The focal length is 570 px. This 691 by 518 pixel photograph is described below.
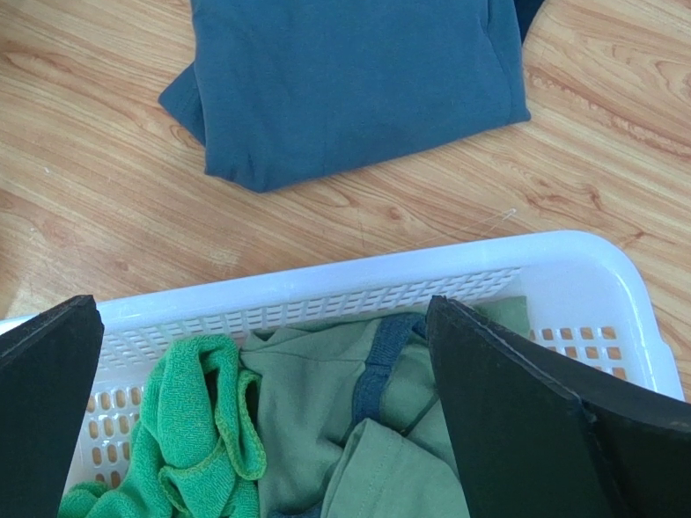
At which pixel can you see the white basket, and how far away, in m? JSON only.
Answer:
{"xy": [397, 274], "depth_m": 0.277}

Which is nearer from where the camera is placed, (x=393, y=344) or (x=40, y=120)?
(x=393, y=344)

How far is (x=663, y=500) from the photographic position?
6.7cm

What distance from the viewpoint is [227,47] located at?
0.346 metres

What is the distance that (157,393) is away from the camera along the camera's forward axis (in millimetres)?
300

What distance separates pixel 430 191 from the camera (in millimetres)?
395

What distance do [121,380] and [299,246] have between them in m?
0.141

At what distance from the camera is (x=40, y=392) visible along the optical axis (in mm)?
104

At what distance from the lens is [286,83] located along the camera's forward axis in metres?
0.352

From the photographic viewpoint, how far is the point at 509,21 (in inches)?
15.34

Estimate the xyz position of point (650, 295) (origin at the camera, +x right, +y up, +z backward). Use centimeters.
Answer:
(20.4, -2.5, -41.6)

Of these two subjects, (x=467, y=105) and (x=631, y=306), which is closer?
(x=631, y=306)

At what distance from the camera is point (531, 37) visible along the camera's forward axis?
422mm

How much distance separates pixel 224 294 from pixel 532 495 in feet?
0.609

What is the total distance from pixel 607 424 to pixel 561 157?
0.368 meters

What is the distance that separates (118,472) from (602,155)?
1.264 feet

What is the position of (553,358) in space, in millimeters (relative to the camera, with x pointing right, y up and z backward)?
(36, -17, -107)

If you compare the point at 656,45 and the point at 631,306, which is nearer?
the point at 631,306
